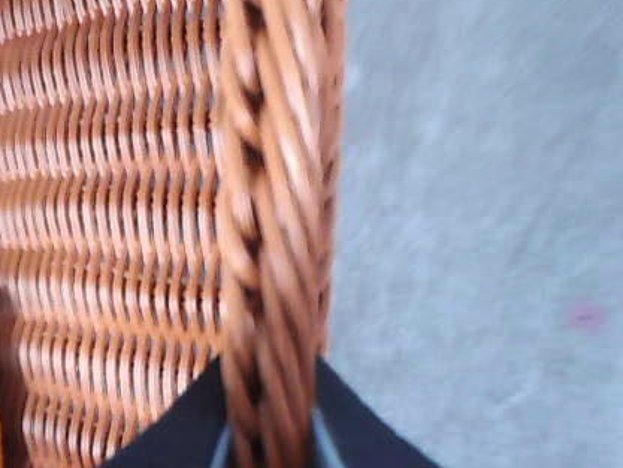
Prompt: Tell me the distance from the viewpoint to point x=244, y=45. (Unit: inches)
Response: 3.9 inches.

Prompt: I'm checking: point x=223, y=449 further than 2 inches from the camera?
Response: Yes.

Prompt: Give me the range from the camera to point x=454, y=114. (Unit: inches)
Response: 10.1 inches.

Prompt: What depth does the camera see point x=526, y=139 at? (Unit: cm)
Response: 24.8 centimeters.

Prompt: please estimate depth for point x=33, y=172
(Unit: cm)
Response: 21.3 centimeters.

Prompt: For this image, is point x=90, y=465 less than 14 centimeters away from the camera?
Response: No.

